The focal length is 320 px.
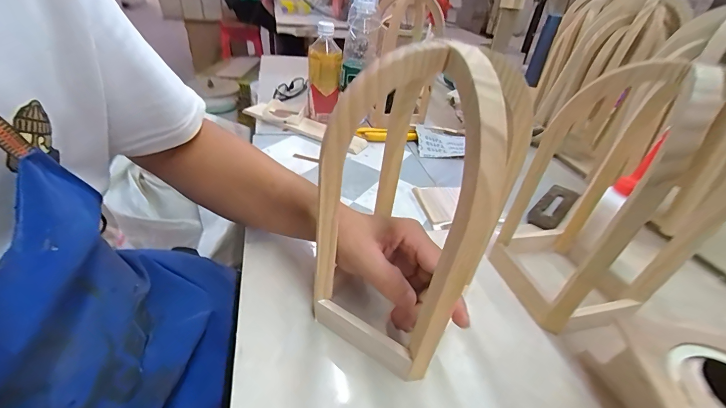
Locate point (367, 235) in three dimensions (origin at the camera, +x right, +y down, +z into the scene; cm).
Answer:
(0.4, 2.7, 28.2)

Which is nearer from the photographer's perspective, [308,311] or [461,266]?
[461,266]

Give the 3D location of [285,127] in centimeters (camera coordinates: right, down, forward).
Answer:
(-15.5, -15.3, 64.4)

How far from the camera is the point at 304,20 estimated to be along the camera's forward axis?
1.719 metres

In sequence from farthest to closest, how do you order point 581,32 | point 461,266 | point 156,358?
point 581,32
point 156,358
point 461,266

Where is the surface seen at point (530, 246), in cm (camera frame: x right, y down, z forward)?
(22.0, 5.6, 42.6)

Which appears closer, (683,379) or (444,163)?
(683,379)

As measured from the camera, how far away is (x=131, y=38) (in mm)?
278

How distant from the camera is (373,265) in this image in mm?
260

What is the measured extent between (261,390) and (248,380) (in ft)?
0.046

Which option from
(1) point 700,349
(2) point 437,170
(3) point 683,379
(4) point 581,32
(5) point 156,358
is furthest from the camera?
(4) point 581,32

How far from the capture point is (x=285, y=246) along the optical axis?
1.321 feet

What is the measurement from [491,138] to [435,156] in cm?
48.8

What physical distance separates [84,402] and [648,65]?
1.692ft

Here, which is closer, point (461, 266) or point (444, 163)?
point (461, 266)

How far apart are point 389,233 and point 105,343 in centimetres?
25.6

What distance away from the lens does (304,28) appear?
66.92 inches

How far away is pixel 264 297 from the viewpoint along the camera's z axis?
0.330m

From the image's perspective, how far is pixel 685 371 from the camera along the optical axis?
0.238m

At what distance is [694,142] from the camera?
21.4cm

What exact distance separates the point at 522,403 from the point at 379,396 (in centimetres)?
12.1

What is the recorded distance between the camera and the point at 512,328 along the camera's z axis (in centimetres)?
33.2
